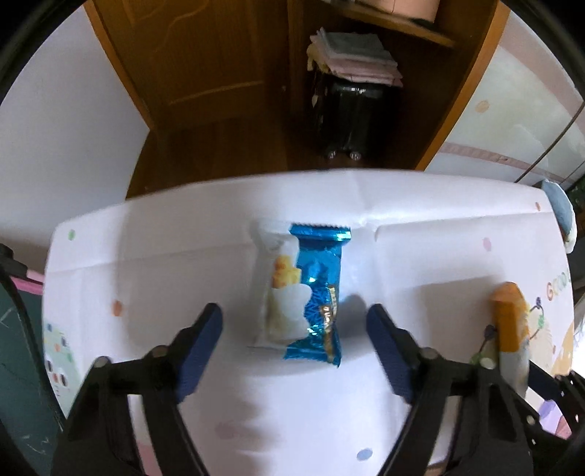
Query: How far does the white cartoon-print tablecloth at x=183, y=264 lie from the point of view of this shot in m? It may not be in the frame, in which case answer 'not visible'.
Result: About 0.132m.
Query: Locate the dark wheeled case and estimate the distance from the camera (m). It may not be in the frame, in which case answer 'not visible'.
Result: x=351, y=117, 0.721m
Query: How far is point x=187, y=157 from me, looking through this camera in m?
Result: About 0.973m.
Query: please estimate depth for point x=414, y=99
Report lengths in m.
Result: About 0.525m.
